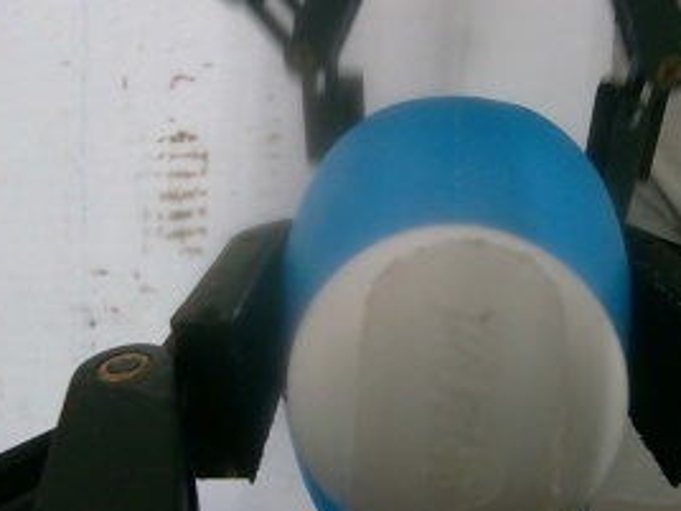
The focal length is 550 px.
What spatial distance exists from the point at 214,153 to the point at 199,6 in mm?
85

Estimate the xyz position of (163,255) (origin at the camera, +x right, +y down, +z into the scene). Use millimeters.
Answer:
(-103, 0, 331)

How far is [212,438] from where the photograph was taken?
0.08 m

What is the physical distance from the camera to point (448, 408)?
69 millimetres

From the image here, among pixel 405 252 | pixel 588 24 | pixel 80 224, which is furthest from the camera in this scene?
pixel 80 224

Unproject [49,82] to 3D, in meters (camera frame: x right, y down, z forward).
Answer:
(-0.172, -0.103, 0.337)

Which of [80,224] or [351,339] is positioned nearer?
[351,339]

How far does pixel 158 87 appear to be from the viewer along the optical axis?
1.067ft

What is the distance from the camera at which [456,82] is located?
296 millimetres

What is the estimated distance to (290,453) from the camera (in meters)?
0.33

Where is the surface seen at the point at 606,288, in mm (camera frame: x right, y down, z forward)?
(38, 5, 75)

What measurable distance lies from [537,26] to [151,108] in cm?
22.3

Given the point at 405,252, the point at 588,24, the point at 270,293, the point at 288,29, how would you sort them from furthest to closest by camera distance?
the point at 588,24 → the point at 288,29 → the point at 270,293 → the point at 405,252

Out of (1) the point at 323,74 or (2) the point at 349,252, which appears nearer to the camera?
(2) the point at 349,252

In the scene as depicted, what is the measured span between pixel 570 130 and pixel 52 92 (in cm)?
30.1

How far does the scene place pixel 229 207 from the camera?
0.32 m

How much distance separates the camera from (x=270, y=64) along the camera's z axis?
313 mm

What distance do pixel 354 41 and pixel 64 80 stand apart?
17.4 cm

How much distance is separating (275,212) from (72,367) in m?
0.16

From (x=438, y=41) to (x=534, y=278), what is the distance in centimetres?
26.1

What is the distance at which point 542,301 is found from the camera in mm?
66

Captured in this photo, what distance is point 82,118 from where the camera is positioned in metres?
0.34
